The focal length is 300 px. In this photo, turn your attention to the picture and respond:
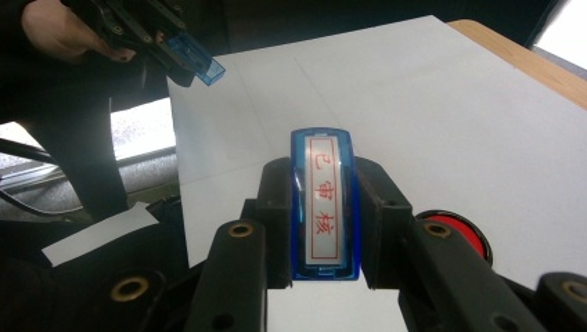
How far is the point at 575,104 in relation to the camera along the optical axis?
1.267ft

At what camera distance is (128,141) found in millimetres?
1373

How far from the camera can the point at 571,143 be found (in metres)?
0.343

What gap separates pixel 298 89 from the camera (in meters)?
0.428

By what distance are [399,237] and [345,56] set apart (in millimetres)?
454

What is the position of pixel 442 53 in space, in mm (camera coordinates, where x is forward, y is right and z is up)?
(476, 238, 179)

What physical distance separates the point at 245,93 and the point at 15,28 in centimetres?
24.2

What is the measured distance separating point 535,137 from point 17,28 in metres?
0.552

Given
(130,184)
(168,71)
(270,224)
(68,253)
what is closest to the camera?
(270,224)

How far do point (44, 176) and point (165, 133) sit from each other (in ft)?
1.636

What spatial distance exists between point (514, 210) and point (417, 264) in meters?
0.291

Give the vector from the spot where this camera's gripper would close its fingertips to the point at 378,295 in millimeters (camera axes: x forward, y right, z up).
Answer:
(128, 60, -98)

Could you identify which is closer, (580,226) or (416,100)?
(580,226)

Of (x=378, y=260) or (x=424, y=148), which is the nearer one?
(x=378, y=260)

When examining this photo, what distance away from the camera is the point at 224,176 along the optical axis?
328 millimetres

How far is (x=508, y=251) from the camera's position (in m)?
0.260

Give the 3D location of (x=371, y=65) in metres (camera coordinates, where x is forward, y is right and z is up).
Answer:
(0.461, 0.121, 0.153)

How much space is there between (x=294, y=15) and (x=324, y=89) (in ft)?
2.490

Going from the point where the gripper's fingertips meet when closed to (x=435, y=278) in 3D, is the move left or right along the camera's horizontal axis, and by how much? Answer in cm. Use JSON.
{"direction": "right", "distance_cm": 1.8}

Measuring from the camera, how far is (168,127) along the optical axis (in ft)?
4.657

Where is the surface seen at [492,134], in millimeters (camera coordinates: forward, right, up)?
(356, 237, 36)

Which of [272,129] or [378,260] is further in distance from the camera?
[272,129]

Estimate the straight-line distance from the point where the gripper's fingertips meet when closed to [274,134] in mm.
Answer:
261

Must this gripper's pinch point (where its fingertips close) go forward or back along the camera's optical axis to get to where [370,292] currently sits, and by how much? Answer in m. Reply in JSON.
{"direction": "forward", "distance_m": 0.130}

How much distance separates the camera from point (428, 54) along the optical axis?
474mm

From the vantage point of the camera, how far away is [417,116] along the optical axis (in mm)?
381

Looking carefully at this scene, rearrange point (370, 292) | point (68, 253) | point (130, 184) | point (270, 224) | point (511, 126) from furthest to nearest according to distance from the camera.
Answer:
point (130, 184), point (511, 126), point (68, 253), point (370, 292), point (270, 224)
